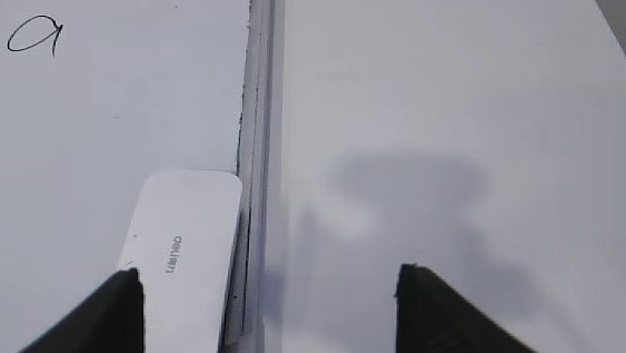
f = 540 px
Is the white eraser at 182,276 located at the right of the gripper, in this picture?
no
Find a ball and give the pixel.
ball not visible
